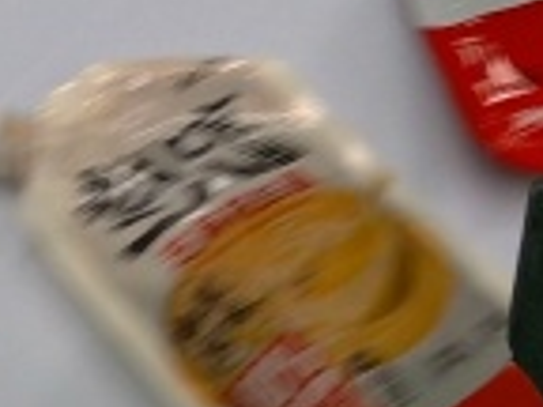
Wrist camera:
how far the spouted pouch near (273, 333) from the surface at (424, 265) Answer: Looks like 0.04 m.
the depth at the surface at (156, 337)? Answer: About 0.19 m from the camera.
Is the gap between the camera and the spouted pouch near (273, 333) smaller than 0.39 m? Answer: yes
